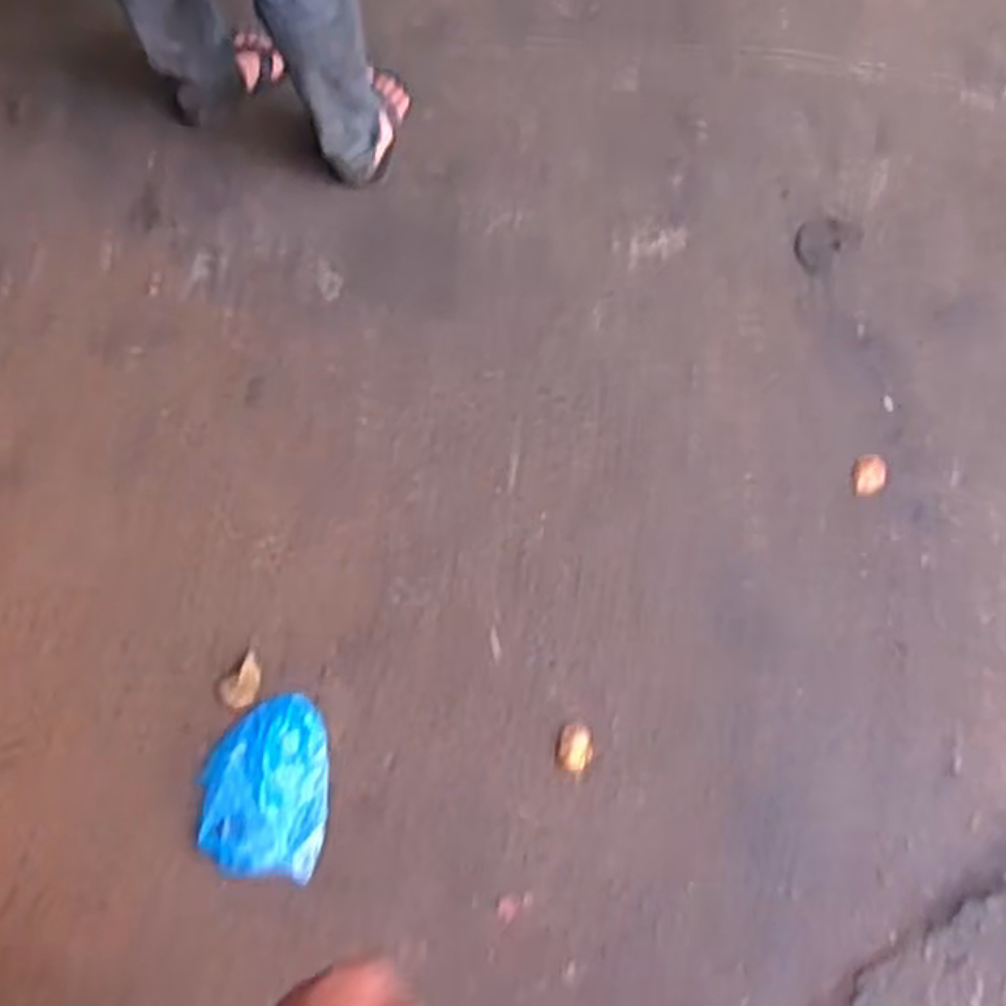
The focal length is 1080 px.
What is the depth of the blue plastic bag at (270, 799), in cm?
138.7
